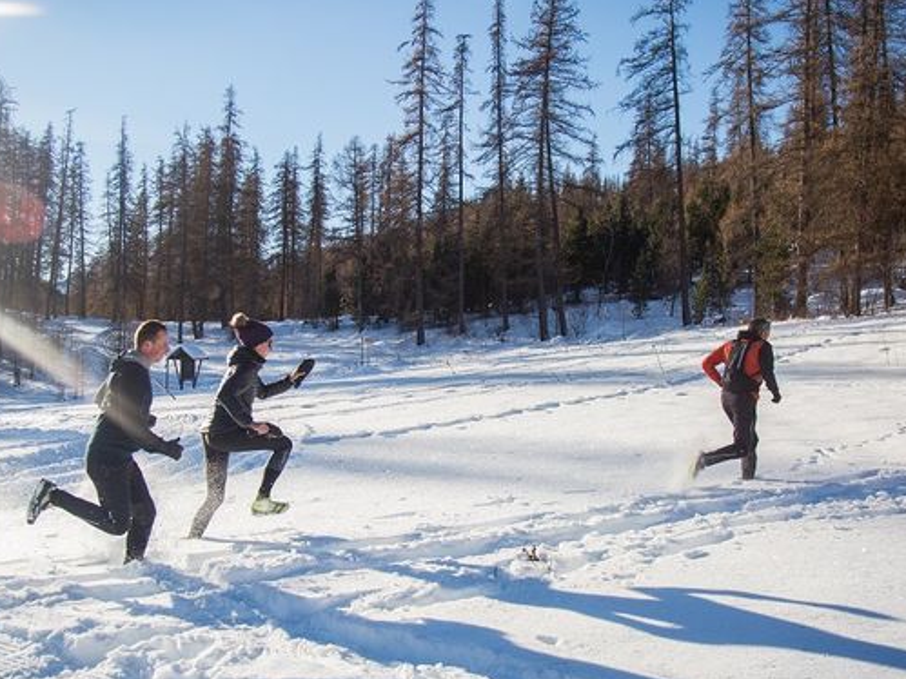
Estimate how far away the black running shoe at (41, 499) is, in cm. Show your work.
Edges: (50, 481), (29, 524)
Actual size across the view ≈ 35.5 cm
Size in pixels = √((50 - 29)² + (524 - 481)²) = 48 px
Focal length ≈ 640 px
Distance from the camera = focal length · actual size / size in pixels = 640 · 35.5 / 48 = 473.3 cm
